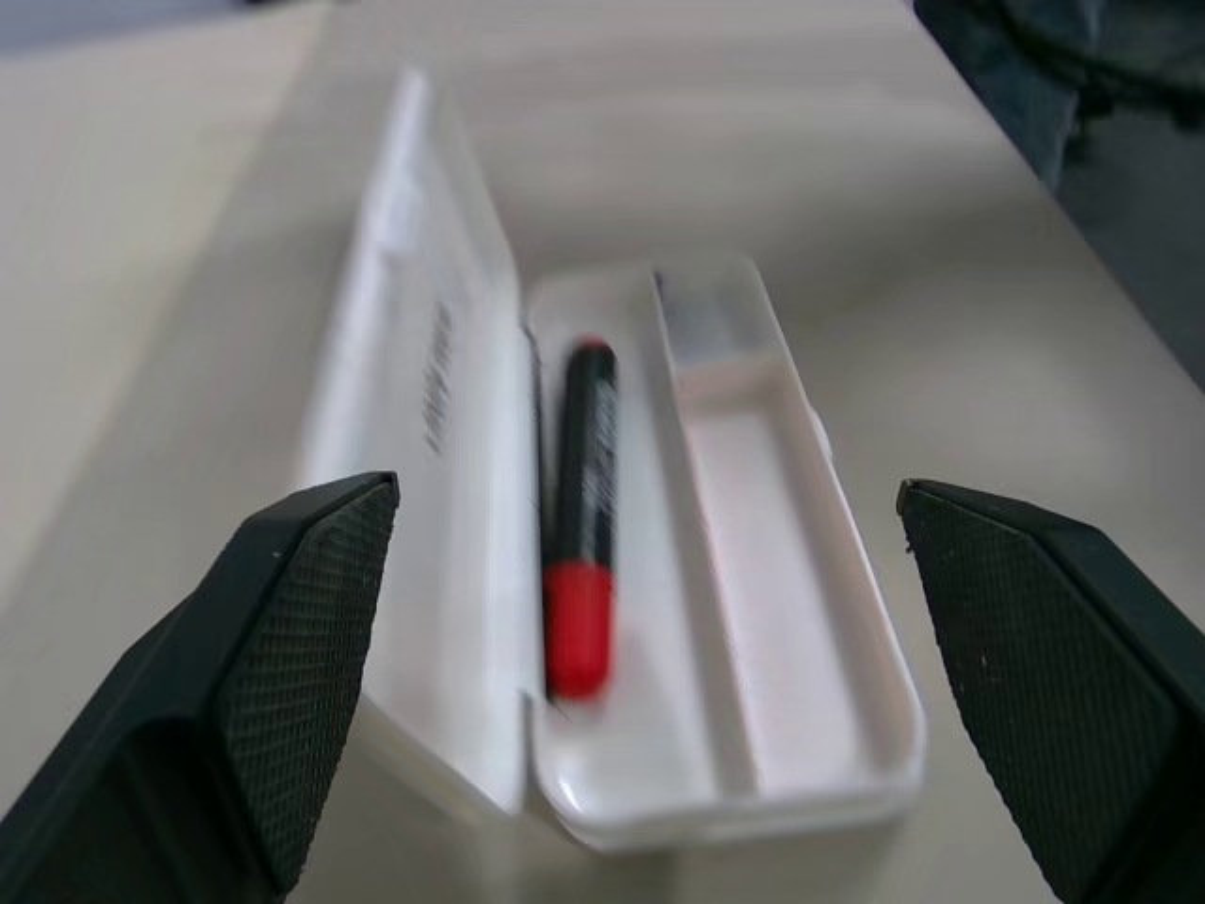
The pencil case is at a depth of 0.16 metres.
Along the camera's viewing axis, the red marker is 0.17 metres out.
